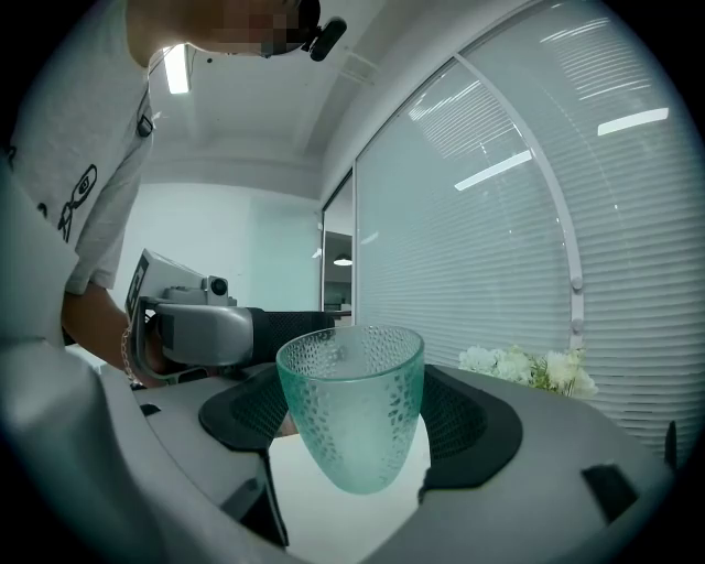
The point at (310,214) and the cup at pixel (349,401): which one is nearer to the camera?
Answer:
the cup at pixel (349,401)
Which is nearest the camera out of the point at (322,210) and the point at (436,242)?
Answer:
the point at (436,242)
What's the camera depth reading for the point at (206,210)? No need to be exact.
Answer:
5 ft
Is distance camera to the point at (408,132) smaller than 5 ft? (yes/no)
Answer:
yes
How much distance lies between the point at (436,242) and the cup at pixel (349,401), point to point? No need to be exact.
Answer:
2 ft
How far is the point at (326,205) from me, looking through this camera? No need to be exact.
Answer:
7 ft
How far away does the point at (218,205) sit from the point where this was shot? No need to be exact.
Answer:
5 ft
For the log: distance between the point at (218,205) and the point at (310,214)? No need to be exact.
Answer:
4 ft
